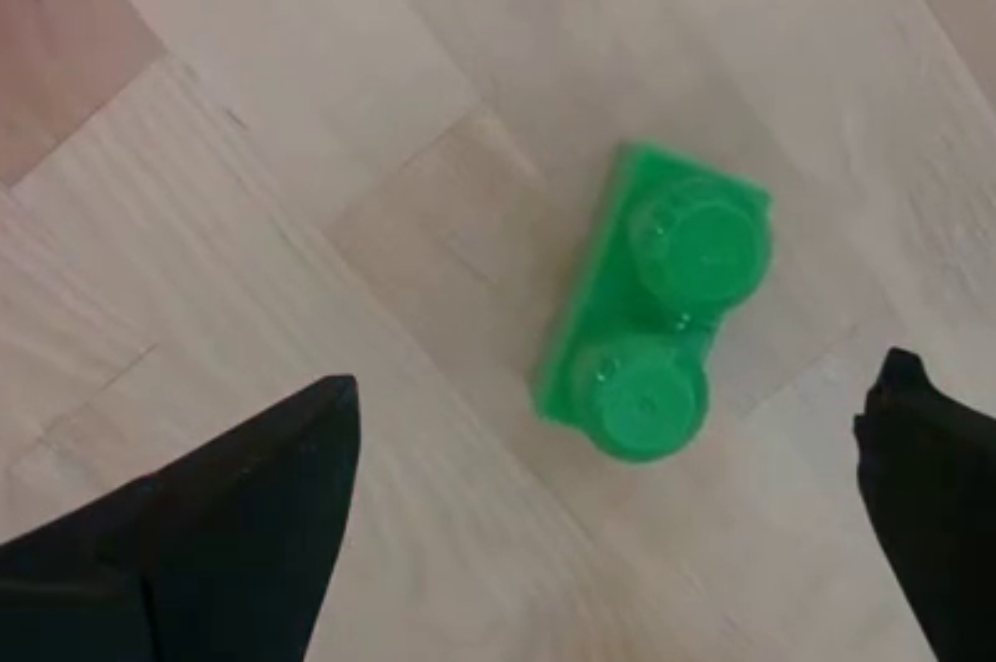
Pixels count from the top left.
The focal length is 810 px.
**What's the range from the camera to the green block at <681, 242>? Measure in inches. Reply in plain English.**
Its depth is about 6.0 in.

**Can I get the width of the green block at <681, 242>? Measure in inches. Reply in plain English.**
I'd put it at 1.2 in.

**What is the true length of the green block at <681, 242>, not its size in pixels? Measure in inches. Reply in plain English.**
My estimate is 2.3 in.

